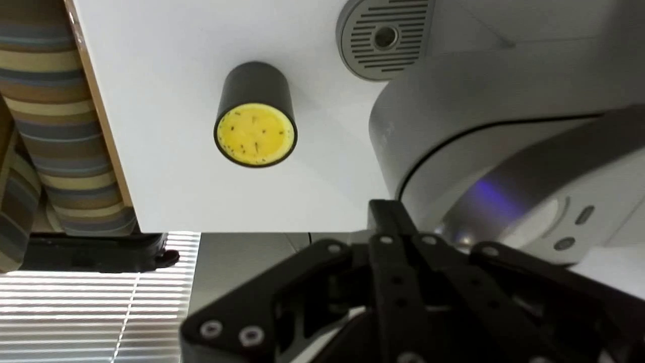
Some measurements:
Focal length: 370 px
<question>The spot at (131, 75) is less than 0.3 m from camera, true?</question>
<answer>nope</answer>
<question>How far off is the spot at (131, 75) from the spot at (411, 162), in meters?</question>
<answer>approximately 0.384 m</answer>
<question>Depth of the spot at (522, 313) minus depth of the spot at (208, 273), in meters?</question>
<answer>approximately -0.971 m</answer>
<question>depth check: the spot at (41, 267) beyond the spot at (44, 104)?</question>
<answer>yep</answer>
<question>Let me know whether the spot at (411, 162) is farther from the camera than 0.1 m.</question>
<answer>yep</answer>
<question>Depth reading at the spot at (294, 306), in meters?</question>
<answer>approximately 0.100 m</answer>
